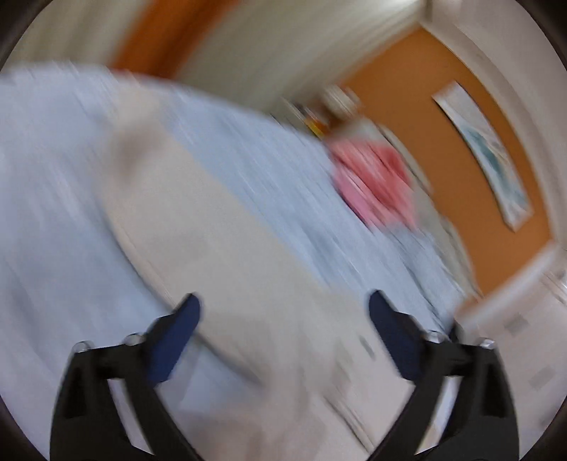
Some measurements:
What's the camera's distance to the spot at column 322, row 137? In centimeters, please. Approx. 161.0 cm.
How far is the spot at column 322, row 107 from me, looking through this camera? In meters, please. Approx. 1.786 m.
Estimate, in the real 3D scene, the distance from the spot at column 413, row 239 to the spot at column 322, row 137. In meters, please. Approx. 1.034 m.
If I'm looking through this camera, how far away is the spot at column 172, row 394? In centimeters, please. Approx. 9.7 cm.
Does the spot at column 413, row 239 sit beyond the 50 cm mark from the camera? Yes.
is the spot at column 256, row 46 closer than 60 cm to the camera No.
